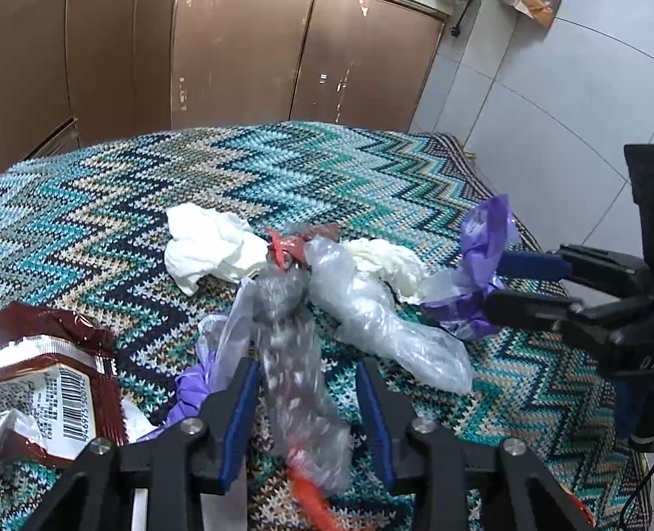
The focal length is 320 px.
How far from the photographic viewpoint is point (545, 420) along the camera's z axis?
15.9cm

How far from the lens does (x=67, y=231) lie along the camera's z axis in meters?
0.170

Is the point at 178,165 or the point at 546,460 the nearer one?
the point at 546,460

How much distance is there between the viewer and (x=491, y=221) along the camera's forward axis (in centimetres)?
15.3

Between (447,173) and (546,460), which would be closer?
(546,460)

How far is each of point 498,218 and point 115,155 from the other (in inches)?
12.51

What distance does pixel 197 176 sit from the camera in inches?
9.49

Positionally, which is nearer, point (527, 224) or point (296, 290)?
point (296, 290)

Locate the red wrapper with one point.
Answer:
(32, 390)

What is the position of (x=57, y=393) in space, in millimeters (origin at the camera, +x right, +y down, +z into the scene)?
(-108, 50, 83)

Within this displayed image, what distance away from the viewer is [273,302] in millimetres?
136

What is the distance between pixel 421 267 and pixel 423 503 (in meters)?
0.157

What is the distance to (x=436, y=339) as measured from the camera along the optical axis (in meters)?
0.152

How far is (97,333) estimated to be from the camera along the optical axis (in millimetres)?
119

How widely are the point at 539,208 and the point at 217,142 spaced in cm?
75.6

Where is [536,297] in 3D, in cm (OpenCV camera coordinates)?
(10.1, 1.4, 12.6)

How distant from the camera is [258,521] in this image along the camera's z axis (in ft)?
0.317

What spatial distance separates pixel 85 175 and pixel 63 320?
0.175 meters
